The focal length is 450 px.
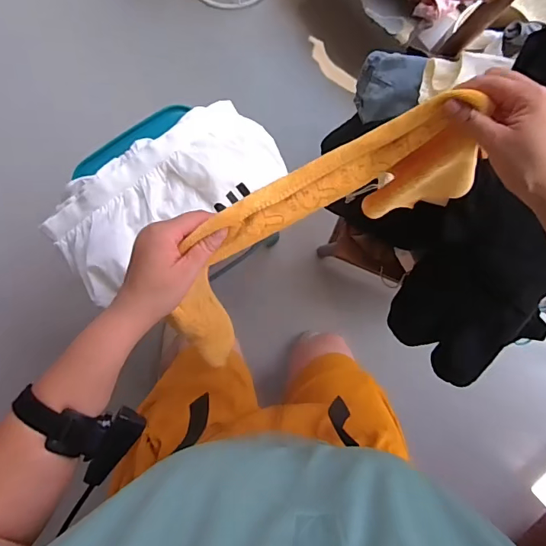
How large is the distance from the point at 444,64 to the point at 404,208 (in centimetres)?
23.1

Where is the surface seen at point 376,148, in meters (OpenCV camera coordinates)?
(0.101, -0.122, 0.442)

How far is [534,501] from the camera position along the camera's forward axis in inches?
53.17

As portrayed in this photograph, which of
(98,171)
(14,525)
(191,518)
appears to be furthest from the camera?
(98,171)

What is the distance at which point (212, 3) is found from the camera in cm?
130.2

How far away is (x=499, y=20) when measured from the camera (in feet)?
3.503

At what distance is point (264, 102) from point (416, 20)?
49.7cm

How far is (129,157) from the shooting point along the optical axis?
806mm

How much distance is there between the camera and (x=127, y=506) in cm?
27.8

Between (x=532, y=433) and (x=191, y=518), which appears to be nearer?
(x=191, y=518)

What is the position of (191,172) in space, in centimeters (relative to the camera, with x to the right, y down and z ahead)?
(-14.3, -17.4, 78.8)

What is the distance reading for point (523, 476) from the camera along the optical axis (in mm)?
1373

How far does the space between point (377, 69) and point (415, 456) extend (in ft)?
3.986

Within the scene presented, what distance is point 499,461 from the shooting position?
55.41 inches

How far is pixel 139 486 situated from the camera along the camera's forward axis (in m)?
0.294

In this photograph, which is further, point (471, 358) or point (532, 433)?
point (532, 433)

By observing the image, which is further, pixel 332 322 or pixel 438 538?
pixel 332 322

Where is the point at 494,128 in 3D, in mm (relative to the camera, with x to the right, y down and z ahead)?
(187, -122, 382)

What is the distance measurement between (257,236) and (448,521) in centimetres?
28.9

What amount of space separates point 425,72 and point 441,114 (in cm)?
38.0

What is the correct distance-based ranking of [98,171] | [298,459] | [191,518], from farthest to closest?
[98,171] > [298,459] > [191,518]

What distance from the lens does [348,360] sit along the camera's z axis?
0.790m

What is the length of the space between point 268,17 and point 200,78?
0.306 m
